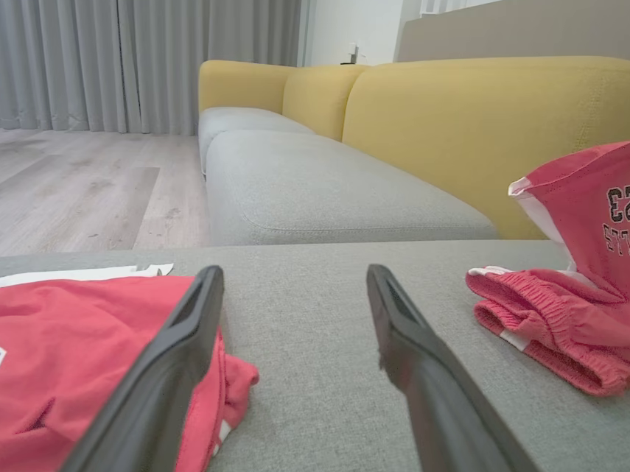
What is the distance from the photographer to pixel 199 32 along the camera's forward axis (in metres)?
3.104

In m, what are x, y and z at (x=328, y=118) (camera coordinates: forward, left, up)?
(1.773, -0.063, 0.568)

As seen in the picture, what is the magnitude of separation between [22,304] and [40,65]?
3.595 m

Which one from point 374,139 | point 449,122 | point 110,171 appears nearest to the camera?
point 449,122

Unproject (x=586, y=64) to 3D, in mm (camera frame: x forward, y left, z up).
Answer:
(708, -519, 329)

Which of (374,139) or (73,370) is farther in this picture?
(374,139)

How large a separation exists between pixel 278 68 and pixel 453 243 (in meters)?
2.518

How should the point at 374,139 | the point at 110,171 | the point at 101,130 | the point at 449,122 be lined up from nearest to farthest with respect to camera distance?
the point at 449,122, the point at 374,139, the point at 110,171, the point at 101,130

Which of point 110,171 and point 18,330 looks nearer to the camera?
point 18,330

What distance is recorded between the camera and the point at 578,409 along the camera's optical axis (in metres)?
0.239

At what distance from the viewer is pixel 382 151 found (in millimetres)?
1327

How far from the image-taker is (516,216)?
0.783 metres

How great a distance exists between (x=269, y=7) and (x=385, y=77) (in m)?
2.449

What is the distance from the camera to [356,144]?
153.7 cm

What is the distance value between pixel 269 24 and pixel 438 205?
3162 millimetres

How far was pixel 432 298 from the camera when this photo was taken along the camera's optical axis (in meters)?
0.347

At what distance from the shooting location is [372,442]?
0.199 metres

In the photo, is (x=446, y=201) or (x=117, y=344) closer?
(x=117, y=344)

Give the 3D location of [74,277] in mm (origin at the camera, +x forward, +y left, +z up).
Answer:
(307, 217, -37)

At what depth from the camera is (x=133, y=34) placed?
2.946 m

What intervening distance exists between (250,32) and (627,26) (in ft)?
9.911

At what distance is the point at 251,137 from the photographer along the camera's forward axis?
129.7 cm

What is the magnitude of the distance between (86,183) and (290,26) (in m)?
2.470
